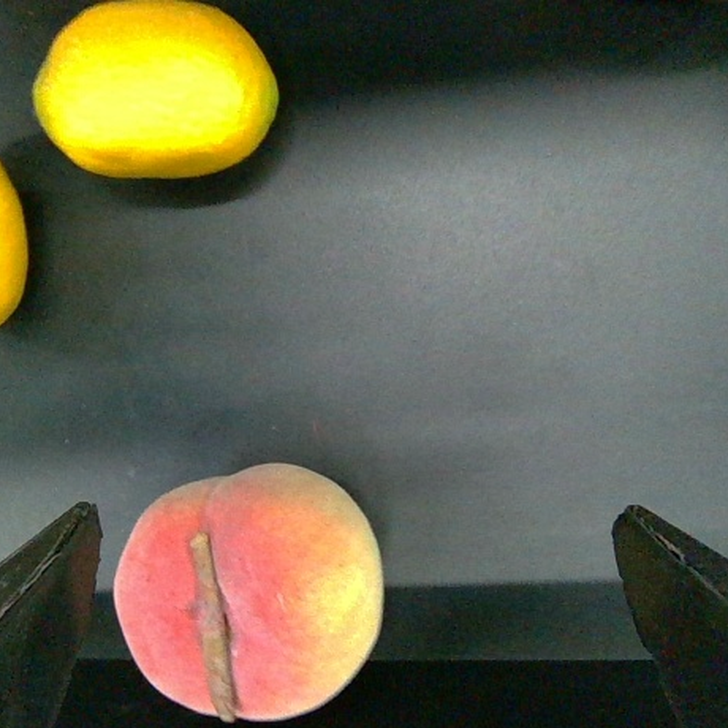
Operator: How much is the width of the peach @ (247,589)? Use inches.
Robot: approximately 3.1 inches
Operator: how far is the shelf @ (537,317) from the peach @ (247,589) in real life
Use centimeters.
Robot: approximately 13.7 centimeters
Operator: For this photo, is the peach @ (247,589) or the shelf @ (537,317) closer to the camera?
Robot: the peach
